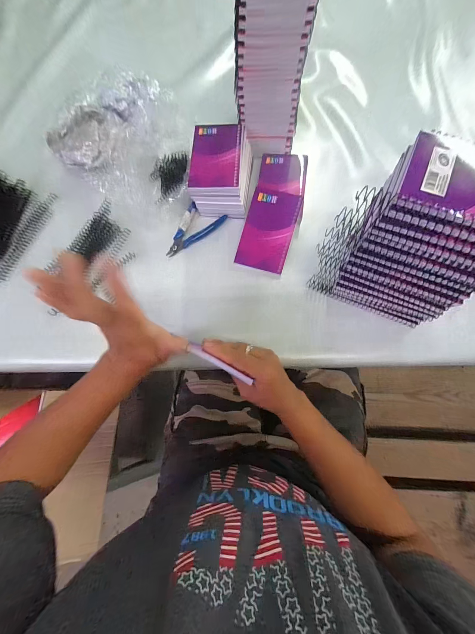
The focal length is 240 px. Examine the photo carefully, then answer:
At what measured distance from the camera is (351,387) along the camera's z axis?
0.503 metres

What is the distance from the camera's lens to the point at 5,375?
0.686 m

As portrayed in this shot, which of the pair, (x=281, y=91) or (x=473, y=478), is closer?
(x=281, y=91)

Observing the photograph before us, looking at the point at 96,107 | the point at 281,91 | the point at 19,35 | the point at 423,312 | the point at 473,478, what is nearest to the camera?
the point at 423,312

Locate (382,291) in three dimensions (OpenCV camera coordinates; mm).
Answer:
(186, -33, 309)

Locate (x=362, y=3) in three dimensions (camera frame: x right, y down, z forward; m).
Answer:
(0.310, -0.779, 0.599)

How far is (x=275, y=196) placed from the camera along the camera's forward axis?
389mm

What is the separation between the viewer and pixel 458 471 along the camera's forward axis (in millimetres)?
808

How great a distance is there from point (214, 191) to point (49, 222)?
324 mm

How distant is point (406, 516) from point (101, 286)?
516mm

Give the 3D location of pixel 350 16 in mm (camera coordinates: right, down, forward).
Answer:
(284, -754, 605)

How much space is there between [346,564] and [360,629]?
0.154ft

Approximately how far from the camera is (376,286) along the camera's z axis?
0.305 metres

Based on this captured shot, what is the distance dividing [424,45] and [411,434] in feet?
3.643

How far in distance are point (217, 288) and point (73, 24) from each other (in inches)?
32.82

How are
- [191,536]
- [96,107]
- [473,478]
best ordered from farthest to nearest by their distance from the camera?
[473,478]
[96,107]
[191,536]

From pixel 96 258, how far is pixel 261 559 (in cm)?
45.8

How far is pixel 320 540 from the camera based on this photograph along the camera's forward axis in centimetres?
23.4

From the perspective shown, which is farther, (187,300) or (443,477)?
(443,477)

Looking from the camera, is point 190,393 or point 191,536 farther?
point 190,393

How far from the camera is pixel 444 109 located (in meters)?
0.482

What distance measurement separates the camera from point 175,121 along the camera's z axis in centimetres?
46.7

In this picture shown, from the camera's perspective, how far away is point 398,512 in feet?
0.892
